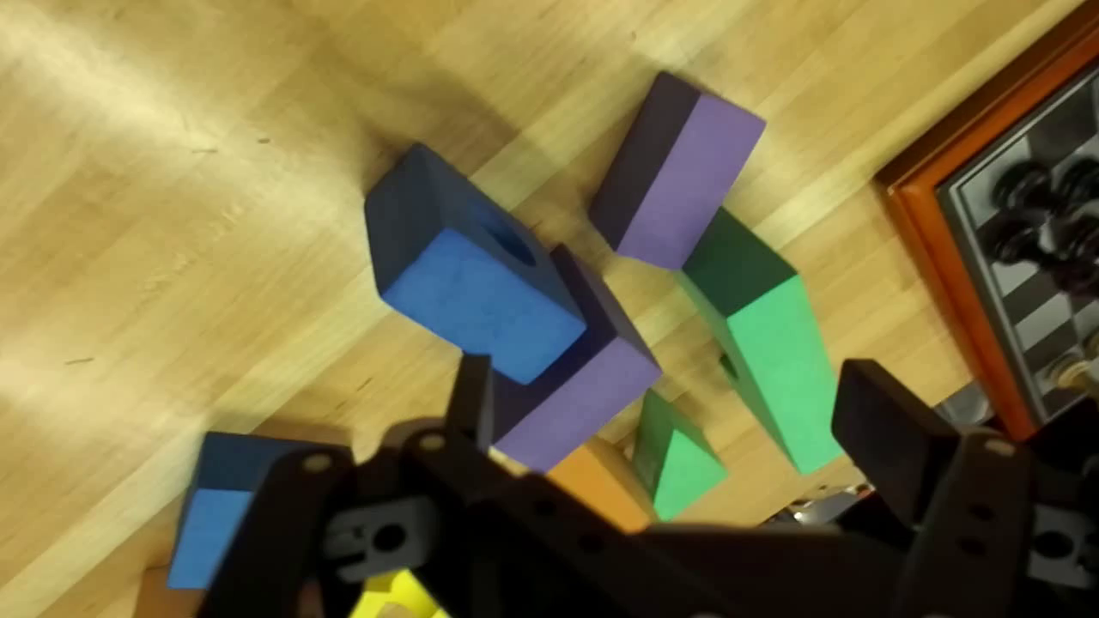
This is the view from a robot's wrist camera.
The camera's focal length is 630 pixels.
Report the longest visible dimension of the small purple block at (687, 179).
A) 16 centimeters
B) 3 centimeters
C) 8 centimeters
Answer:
C) 8 centimeters
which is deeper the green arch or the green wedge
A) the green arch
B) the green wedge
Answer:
B) the green wedge
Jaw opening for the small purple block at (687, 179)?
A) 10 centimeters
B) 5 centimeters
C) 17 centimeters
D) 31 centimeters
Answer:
B) 5 centimeters
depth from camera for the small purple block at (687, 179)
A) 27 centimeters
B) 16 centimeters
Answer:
A) 27 centimeters
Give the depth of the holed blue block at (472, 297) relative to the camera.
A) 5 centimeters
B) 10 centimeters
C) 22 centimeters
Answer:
C) 22 centimeters
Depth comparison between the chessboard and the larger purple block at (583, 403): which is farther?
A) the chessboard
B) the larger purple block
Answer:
A) the chessboard
